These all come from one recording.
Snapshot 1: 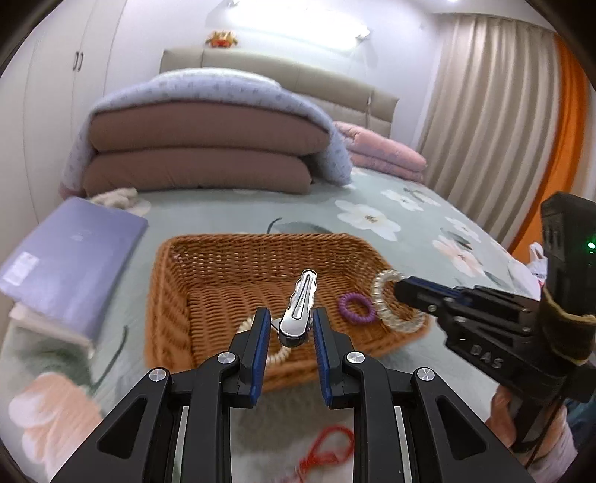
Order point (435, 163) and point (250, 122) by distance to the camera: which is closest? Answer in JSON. {"answer": "point (250, 122)"}
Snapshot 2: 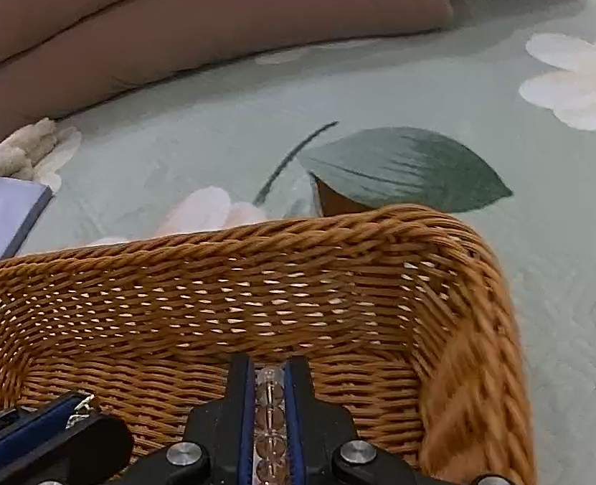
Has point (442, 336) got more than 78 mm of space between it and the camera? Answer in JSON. {"answer": true}
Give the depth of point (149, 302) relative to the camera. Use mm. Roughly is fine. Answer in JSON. {"answer_mm": 202}
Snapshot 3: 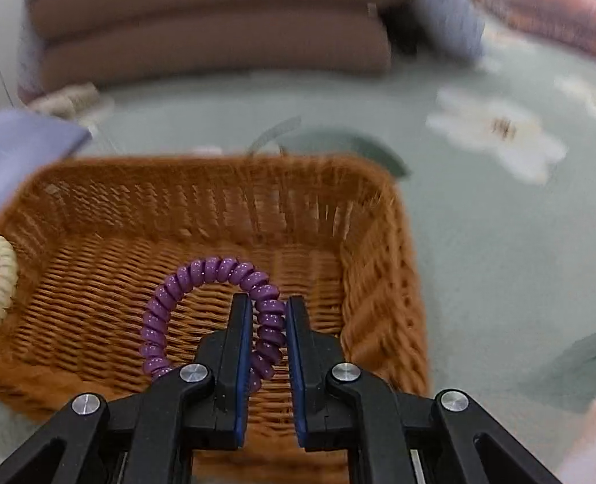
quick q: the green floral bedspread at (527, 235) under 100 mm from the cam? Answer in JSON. {"answer": false}
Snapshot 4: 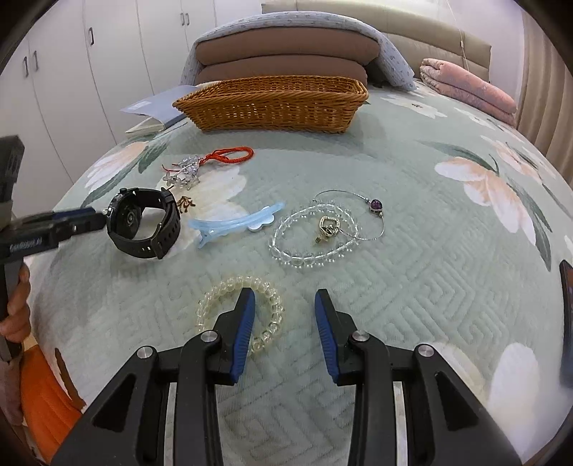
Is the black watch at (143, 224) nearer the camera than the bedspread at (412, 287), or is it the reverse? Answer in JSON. {"answer": "bedspread"}
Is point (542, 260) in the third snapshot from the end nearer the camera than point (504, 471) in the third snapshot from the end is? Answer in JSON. {"answer": false}
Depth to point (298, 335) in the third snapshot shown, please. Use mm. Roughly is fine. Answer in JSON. {"answer_mm": 97}
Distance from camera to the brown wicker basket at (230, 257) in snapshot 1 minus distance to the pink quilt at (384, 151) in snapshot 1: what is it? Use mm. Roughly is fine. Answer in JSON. {"answer_mm": -885}
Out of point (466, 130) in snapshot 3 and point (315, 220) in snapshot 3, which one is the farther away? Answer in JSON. {"answer": "point (466, 130) in snapshot 3"}
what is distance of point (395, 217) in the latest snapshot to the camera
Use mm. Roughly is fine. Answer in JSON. {"answer_mm": 163}
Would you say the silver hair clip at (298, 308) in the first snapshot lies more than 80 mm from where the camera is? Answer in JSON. {"answer": true}
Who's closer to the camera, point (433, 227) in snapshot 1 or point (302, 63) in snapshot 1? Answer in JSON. {"answer": "point (433, 227) in snapshot 1"}
